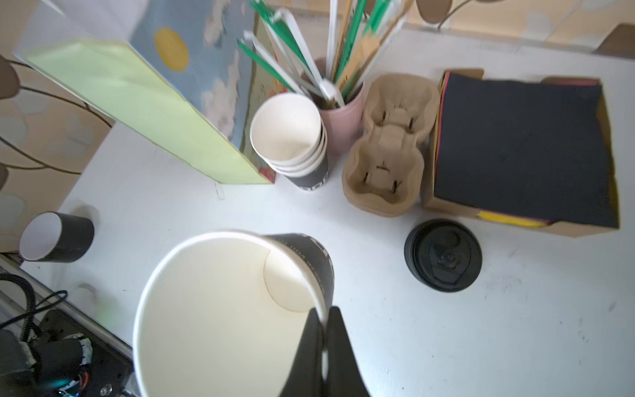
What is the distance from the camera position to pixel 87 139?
1.706 ft

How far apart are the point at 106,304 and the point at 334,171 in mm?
451

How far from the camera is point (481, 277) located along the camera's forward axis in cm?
31.4

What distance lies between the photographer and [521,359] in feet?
0.921

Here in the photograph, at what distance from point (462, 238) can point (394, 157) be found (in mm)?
134

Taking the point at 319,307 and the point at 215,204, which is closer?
the point at 319,307

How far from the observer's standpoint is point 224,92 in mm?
253

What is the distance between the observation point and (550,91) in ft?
1.057

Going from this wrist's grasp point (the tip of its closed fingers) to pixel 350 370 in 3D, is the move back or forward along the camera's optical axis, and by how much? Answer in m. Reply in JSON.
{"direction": "back", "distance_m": 0.031}

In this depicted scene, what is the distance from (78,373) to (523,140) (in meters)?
0.734

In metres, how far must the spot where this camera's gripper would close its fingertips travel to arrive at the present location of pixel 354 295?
0.258

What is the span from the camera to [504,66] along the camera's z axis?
40.8 centimetres

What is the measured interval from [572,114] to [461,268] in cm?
25.7

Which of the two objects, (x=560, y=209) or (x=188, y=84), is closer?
(x=188, y=84)

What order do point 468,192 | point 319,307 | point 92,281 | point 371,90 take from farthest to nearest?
point 92,281
point 371,90
point 468,192
point 319,307

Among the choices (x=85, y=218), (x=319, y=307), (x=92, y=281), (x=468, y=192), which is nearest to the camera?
(x=319, y=307)

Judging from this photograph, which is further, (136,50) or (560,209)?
(560,209)

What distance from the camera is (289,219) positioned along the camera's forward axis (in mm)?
384

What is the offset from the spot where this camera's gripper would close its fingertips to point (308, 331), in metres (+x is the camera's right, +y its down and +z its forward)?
(-0.005, -0.005, -0.015)

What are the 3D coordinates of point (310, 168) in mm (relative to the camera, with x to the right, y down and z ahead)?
(-12, -33, 293)

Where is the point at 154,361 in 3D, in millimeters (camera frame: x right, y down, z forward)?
(-66, 62, 89)

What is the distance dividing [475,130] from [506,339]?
267 mm

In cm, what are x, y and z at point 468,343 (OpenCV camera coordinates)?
(19.6, 18.2, 29.4)

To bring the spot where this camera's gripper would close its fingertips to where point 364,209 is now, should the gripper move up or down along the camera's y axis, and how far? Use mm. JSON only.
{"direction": "up", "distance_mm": 33}

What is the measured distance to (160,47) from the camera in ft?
0.575

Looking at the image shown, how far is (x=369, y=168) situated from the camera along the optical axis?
1.154 ft

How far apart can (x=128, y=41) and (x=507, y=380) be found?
497mm
